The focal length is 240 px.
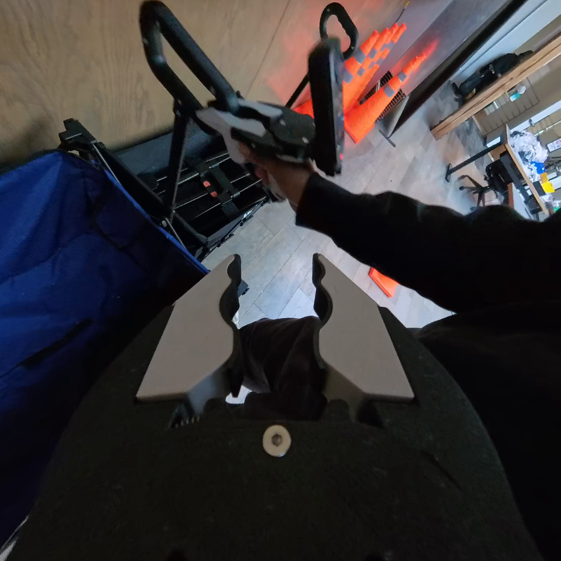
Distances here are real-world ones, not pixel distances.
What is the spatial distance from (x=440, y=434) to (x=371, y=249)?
31.1 centimetres

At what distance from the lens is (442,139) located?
13.749 feet

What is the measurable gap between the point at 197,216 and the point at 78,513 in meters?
0.984

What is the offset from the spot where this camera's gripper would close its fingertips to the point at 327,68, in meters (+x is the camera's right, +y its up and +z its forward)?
(0.043, 0.182, 0.065)

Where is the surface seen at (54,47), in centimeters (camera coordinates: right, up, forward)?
(-42.0, 43.3, 43.8)

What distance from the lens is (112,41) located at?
506 millimetres

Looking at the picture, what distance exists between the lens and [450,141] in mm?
4419

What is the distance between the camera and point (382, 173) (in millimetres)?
2566

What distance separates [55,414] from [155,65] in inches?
34.75

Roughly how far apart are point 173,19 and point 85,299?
802 millimetres

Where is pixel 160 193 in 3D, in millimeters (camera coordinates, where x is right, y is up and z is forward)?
(-463, 335, 906)

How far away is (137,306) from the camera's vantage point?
835 mm

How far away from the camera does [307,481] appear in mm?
45

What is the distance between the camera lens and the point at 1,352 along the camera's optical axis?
639mm

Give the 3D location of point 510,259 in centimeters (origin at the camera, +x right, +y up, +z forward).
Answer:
(27.4, 2.6, 28.0)

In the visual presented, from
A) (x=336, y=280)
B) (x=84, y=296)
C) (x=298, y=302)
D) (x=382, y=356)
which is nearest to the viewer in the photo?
(x=382, y=356)

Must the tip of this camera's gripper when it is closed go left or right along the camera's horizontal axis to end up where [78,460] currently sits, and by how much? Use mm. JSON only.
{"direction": "left", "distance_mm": 43}

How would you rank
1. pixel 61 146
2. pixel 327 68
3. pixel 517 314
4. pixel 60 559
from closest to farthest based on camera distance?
1. pixel 60 559
2. pixel 327 68
3. pixel 517 314
4. pixel 61 146

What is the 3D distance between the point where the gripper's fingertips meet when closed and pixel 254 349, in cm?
52.2

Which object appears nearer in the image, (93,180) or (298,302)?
(93,180)

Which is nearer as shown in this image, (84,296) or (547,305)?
(547,305)

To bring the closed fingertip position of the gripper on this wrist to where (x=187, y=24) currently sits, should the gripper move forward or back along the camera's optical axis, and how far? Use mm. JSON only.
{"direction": "forward", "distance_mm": 460}

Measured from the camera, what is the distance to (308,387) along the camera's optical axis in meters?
0.397

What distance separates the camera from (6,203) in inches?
20.02

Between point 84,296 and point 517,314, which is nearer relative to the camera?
point 517,314

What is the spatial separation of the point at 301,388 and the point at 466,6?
130.55 inches

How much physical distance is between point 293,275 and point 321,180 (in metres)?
1.179
